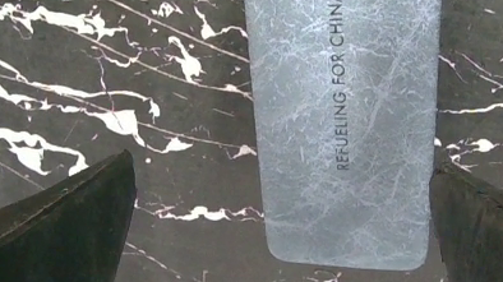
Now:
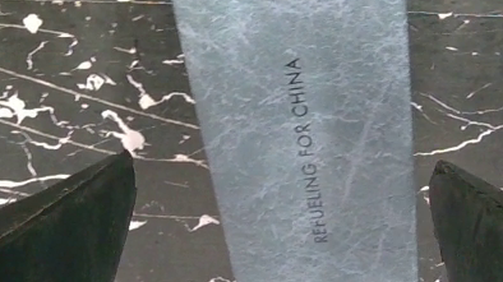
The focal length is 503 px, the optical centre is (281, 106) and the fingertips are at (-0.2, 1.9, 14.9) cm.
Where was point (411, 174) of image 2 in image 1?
[433, 114]
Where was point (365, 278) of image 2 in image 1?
[380, 212]
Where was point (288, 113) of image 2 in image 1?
[326, 42]
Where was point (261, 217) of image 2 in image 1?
[291, 138]
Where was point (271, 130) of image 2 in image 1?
[309, 56]
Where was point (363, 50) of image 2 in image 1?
out of view
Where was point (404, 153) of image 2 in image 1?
[427, 93]
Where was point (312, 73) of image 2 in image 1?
[351, 6]
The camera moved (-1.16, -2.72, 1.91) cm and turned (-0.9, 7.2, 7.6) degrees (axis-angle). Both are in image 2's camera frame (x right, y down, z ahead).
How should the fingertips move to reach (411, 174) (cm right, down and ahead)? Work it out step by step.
In image 1: (433, 114)
Lens distortion: small
With the camera's turn undone = (433, 114) rotated by (0.9, -7.2, -7.6) degrees = (366, 91)
Shift in y = 91 - 174 = -83 px
Pixels from centre = 91 - 106 = -15 px
Depth = (focal length * move down - pixels from centre * move ahead) / shift = (503 * (-2.72) - (-15) * 1.91) / (-83) = (-1368.16 - (-28.65)) / (-83) = -1339.51 / (-83) = 16.1 cm
Right of the camera = (x - centre x) * depth / focal length = (411 - 281) * 16.1 / 503 = 4.2 cm
Down from the camera = (y - centre y) * depth / focal length = (174 - 106) * 16.1 / 503 = 2.2 cm
Offset = (right, down, depth) - fingertips = (4.2, 2.2, 16.1) - (-0.2, 1.9, 14.9) = (4.4, 0.3, 1.2) cm
Would the fingertips close on that exact spot? maybe
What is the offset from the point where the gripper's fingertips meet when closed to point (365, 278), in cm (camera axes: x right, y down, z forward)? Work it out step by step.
In image 1: (380, 212)
Lens distortion: small
With the camera's turn undone = (380, 212) rotated by (0.9, -7.2, -7.6) degrees = (328, 192)
Shift in y = 192 - 278 = -86 px
Pixels from centre = 192 - 106 = 86 px
Depth = (focal length * move down - pixels from centre * move ahead) / shift = (503 * (-2.72) - 86 * 1.91) / (-86) = (-1368.16 - 164.26) / (-86) = -1532.42 / (-86) = 17.8 cm
Right of the camera = (x - centre x) * depth / focal length = (365 - 281) * 17.8 / 503 = 3.0 cm
Down from the camera = (y - centre y) * depth / focal length = (278 - 106) * 17.8 / 503 = 6.1 cm
Offset = (right, down, depth) - fingertips = (3.0, 6.1, 17.8) - (-0.2, 1.9, 14.9) = (3.2, 4.2, 2.9) cm
Would the fingertips close on that exact spot? no
